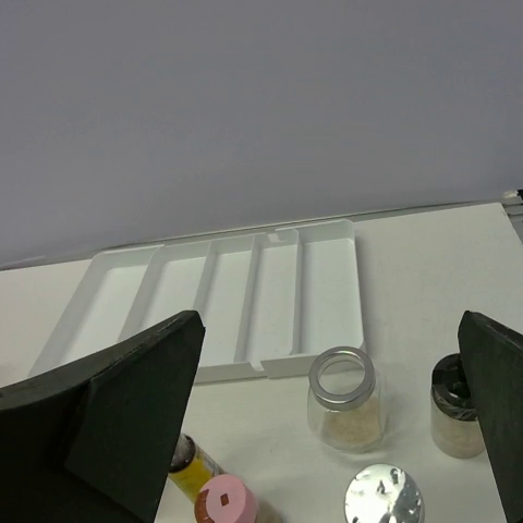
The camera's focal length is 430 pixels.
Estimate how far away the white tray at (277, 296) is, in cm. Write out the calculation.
Actual size ~ 47.6 cm
Opposite edges: (53, 333), (358, 292)
Apparent size = sqrt((358 - 53)**2 + (333 - 292)**2) = 308 px
Distance = focal length * actual size / apparent size = 430 * 47.6 / 308 = 66.5 cm
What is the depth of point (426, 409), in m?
0.508
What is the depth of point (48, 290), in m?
0.781
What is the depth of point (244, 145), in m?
0.722
